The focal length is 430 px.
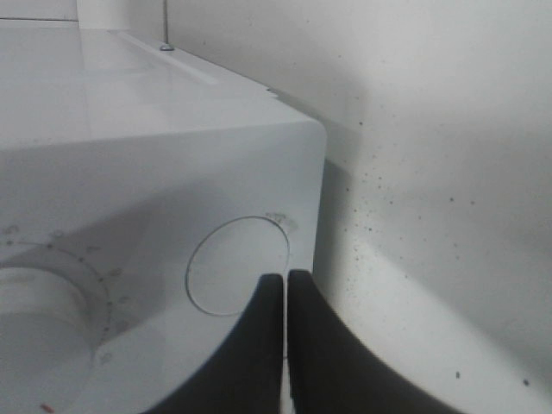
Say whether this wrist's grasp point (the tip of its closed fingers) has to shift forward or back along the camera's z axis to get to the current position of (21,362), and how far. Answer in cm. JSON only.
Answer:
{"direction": "back", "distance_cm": 2.5}

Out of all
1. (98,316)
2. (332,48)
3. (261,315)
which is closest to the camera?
(261,315)

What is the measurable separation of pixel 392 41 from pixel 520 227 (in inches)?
2.49

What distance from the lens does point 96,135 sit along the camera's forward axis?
0.107 meters

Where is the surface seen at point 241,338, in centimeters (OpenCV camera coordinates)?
(-0.7, 2.9, 8.4)

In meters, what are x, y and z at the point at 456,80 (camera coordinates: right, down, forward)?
(0.045, -0.028, 0.109)

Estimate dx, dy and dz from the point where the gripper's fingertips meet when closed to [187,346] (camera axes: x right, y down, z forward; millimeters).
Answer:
(-28, 17, 14)

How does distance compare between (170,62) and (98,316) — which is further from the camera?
(170,62)

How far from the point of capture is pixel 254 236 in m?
0.132

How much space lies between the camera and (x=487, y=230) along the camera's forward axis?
0.347 feet

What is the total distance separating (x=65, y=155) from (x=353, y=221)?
96 mm

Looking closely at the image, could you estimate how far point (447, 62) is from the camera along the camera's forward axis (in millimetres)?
111

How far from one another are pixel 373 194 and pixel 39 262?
98 mm

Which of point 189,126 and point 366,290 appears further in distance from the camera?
point 366,290

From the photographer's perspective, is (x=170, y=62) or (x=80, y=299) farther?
(x=170, y=62)

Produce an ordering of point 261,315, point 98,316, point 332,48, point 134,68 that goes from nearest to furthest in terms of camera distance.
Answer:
point 261,315 → point 98,316 → point 332,48 → point 134,68

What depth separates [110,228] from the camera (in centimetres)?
10.9

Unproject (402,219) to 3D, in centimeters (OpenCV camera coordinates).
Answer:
(3.9, 0.9, 13.2)

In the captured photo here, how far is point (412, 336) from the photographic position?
0.444ft

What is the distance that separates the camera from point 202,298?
131 mm

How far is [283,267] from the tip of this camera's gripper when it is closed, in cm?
2.3

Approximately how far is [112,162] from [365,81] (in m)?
0.081

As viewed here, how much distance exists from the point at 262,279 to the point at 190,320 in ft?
0.108

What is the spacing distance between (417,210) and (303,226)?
36mm

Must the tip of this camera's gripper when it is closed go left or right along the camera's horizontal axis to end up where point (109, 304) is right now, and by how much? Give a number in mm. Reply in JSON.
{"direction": "left", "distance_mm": 45}

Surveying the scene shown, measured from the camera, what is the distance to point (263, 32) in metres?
0.195

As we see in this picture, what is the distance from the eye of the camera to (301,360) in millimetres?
84
